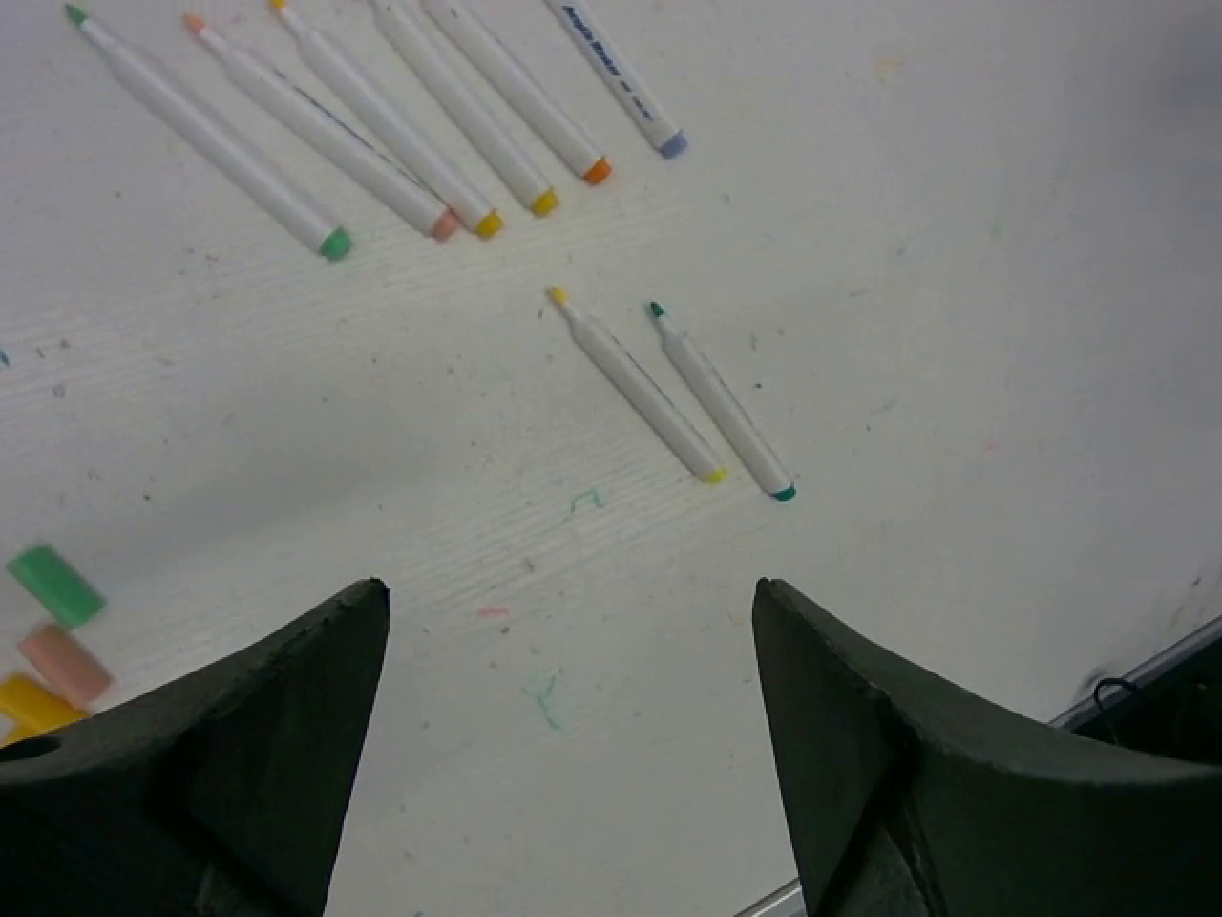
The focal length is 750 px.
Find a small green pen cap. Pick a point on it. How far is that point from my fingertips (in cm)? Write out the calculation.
Where the fingertips would meet: at (581, 587), depth ≈ 14.8 cm
Small green pen cap: at (48, 577), depth ≈ 25.3 cm
Forward = object depth − fingertip depth = 25.3 − 14.8 = 10.5 cm
Right of the fingertips ≈ -19.0 cm
Down from the fingertips ≈ 1.5 cm
Distance = √(forward² + right² + down²) = √(10.5² + (-19.0)² + 1.5²) = 21.8 cm
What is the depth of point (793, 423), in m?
0.357
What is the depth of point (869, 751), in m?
0.087
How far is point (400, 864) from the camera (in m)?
0.311
